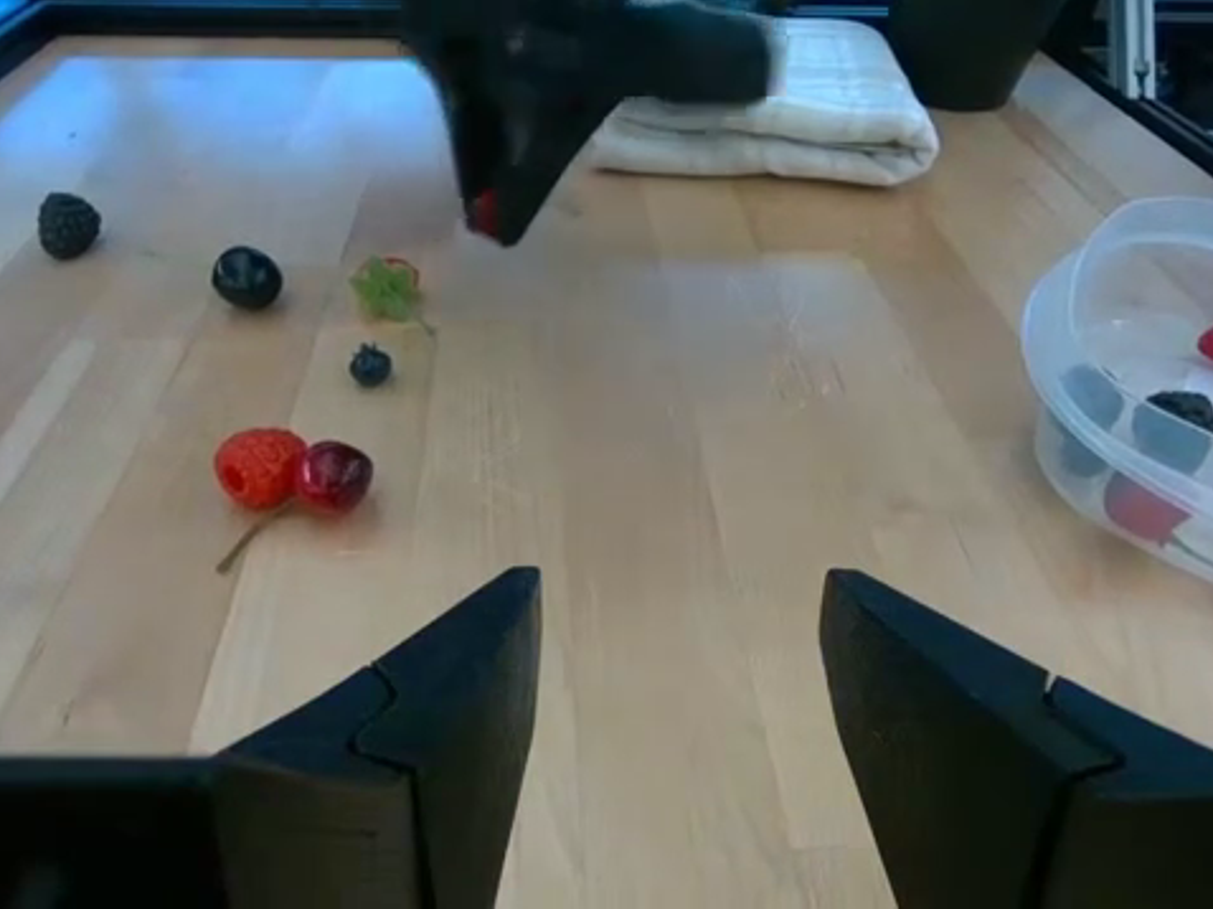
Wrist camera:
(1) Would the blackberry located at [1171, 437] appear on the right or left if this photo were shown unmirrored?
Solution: right
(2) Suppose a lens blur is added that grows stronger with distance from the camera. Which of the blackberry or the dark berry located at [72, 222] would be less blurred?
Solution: the blackberry
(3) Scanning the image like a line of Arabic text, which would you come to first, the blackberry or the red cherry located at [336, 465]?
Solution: the blackberry
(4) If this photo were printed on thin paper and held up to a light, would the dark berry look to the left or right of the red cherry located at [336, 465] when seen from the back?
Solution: right
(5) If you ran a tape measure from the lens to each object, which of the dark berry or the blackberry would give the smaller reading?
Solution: the blackberry
